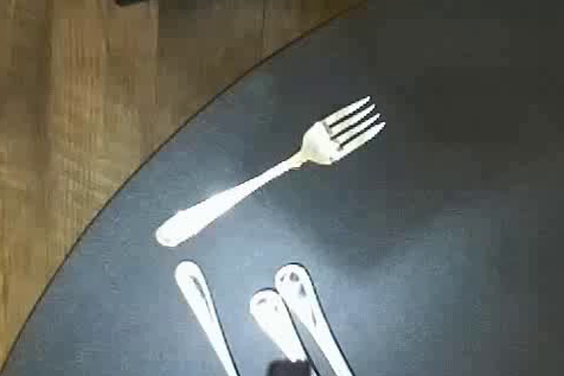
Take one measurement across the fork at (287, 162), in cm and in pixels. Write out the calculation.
True size ~ 16.9 cm
Endpoints: (155, 232), (378, 114)
Size in the image = sqrt((378 - 155)**2 + (232 - 114)**2) = 252 px
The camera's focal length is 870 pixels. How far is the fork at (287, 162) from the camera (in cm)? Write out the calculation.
Distance = focal length * true size / size in the image = 870 * 16.9 / 252 = 58.3 cm
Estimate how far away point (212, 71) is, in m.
1.32
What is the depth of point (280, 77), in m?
0.57
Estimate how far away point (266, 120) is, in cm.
57.7
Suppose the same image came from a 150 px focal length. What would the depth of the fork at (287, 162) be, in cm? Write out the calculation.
Distance = focal length * true size / size in the image = 150 * 16.9 / 252 = 10.1 cm
